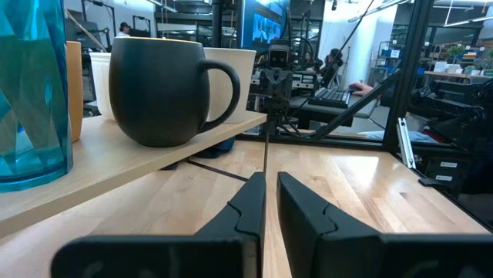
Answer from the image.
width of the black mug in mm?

~127 millimetres

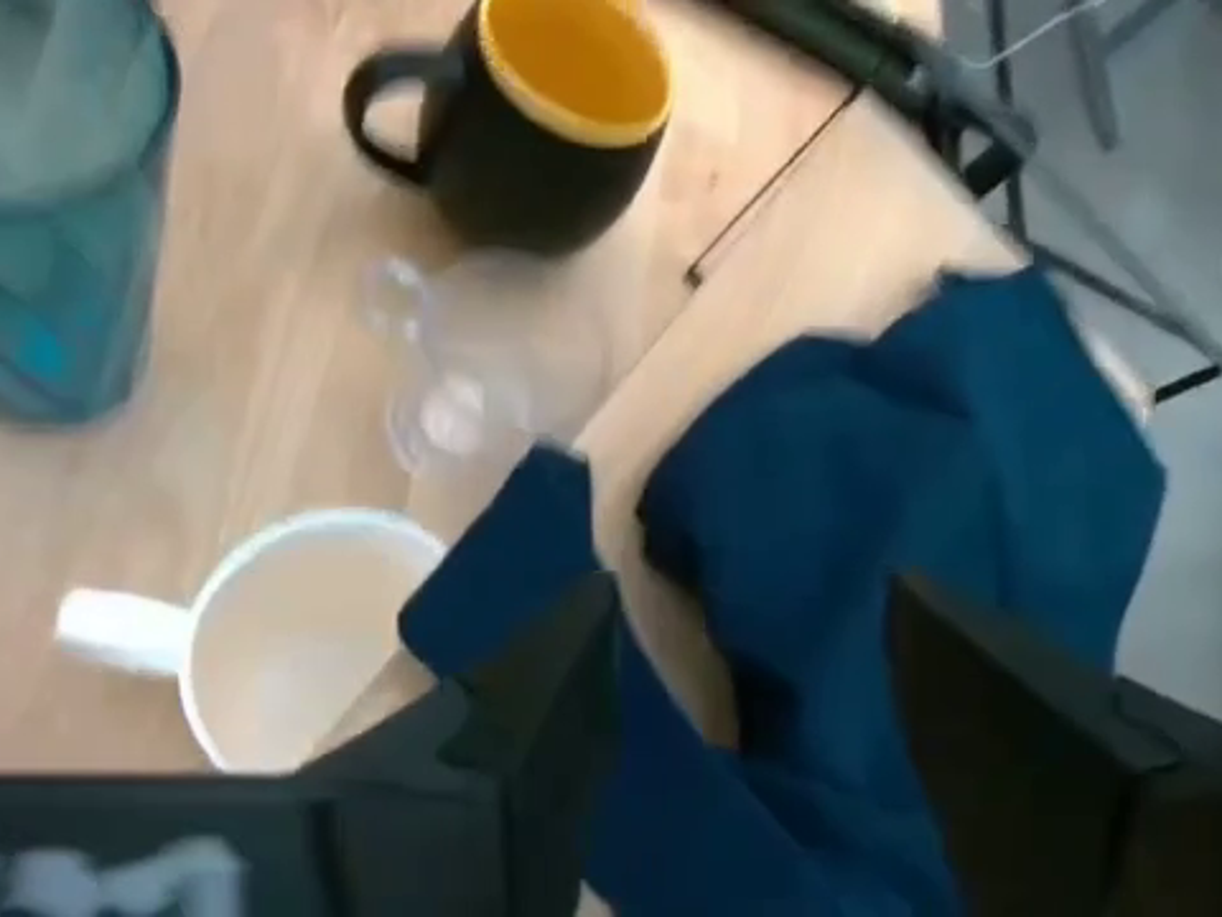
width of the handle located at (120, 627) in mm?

~20 millimetres

